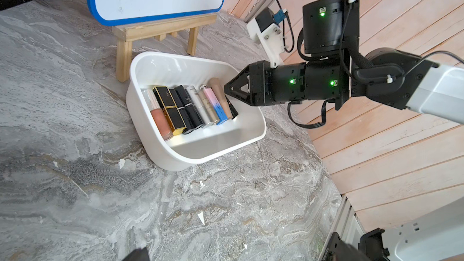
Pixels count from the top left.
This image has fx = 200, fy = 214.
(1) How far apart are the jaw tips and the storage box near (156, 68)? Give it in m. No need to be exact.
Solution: 0.27 m
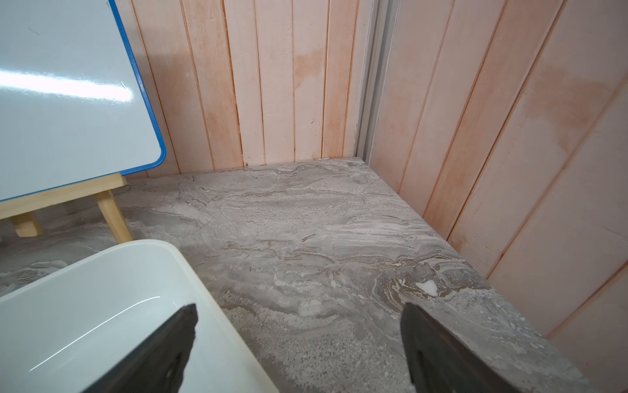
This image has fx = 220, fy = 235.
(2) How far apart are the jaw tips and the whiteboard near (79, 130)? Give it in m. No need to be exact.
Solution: 0.31 m
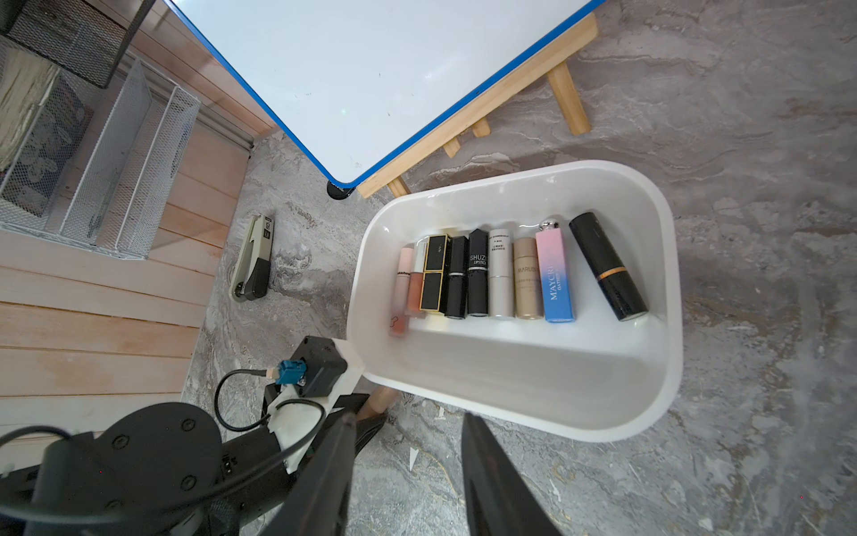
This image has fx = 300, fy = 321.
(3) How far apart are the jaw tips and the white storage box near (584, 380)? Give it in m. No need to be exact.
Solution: 0.18 m
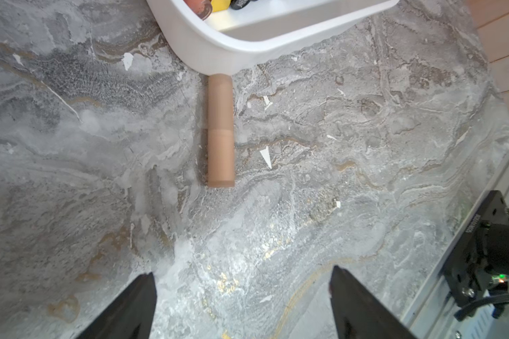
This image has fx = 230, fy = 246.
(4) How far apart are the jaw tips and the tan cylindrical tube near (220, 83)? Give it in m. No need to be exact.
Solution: 0.13 m
